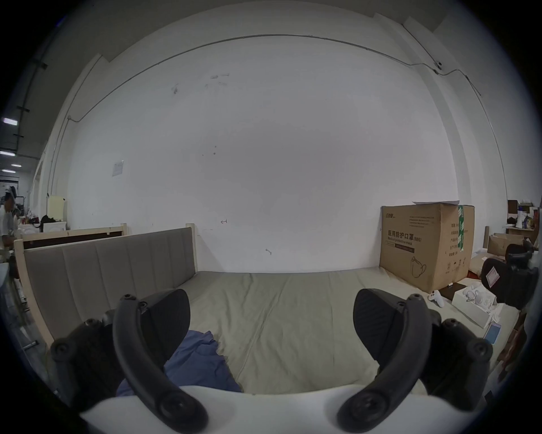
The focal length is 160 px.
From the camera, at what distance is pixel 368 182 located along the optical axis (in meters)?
1.12

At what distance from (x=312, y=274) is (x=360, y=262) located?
43.4cm

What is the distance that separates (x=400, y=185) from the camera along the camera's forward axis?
1.09 m

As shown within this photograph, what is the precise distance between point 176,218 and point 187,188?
265mm

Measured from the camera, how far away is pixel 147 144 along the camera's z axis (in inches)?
47.28

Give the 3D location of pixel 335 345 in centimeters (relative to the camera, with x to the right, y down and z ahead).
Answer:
(21.2, 42.0, 39.1)

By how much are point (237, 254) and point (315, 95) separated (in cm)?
149.0

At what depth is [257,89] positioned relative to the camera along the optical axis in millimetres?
1138

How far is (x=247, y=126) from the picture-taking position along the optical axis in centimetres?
115.2

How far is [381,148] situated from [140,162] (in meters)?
2.27

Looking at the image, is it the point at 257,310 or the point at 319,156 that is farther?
the point at 319,156

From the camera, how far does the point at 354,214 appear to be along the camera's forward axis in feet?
3.72

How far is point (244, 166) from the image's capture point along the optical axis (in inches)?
45.73

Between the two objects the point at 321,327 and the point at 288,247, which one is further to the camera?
the point at 288,247

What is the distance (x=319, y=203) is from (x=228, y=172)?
0.72 meters

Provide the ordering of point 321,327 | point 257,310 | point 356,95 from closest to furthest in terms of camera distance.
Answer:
1. point 321,327
2. point 257,310
3. point 356,95

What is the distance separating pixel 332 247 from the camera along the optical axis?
1.14 metres

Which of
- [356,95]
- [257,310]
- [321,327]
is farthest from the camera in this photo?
[356,95]

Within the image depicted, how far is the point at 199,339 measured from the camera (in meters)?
0.40

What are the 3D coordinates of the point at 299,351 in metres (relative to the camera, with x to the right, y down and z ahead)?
(0.090, 0.422, 0.385)

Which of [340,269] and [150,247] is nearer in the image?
[150,247]

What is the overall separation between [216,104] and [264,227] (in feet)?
3.86

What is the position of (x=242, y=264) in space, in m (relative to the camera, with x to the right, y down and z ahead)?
(-0.219, 0.357, 1.172)
